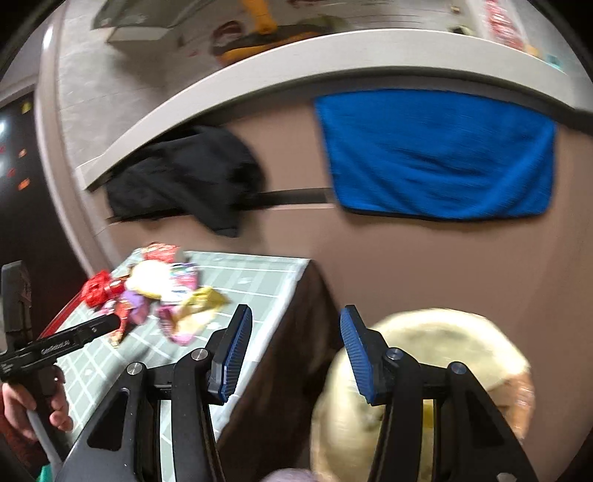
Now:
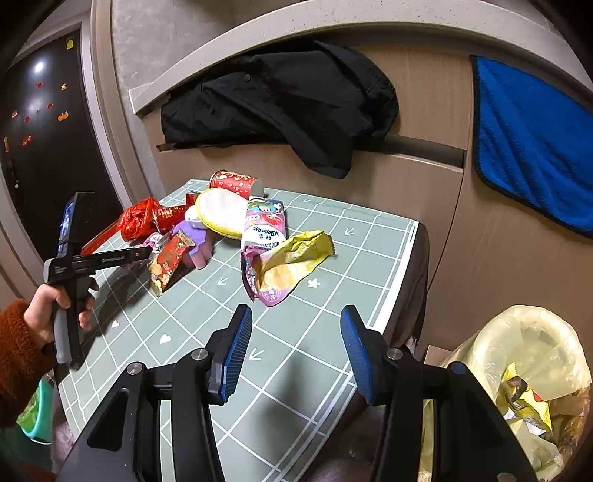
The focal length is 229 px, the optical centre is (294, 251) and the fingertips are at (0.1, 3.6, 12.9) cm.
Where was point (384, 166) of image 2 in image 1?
[267, 219]
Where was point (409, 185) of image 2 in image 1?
[291, 230]
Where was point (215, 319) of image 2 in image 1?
[153, 361]
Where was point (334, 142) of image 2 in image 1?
[221, 210]
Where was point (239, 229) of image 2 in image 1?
[163, 292]
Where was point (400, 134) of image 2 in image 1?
[269, 190]
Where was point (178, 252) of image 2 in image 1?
[124, 314]
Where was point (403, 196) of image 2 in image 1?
[289, 240]
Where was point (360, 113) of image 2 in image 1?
[232, 183]
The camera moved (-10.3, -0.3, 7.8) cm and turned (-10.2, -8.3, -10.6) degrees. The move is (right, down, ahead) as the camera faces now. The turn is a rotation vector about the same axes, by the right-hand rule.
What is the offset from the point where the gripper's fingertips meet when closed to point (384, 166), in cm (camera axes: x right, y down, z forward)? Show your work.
Same point in image 1: (267, 219)
Lens distortion: too large to triangulate
Depth ~ 29.2 cm
Right of the camera ~ 12.7 cm
Down from the camera ~ -12.1 cm
Offset = (right, down, depth) - fingertips = (12.7, -12.1, 29.2) - (0.1, 3.6, 12.9) = (12.6, -15.7, 16.3) cm
Between the fingers? no
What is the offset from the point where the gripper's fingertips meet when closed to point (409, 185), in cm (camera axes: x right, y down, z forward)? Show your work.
Same point in image 1: (291, 230)
Lens distortion: too large to triangulate
Depth ~ 28.5 cm
Right of the camera ~ 16.3 cm
Down from the camera ~ -9.4 cm
Offset = (right, down, depth) - fingertips = (16.3, -9.4, 28.5) - (0.1, 3.6, 12.9) = (16.2, -13.0, 15.6) cm
Between the fingers? no
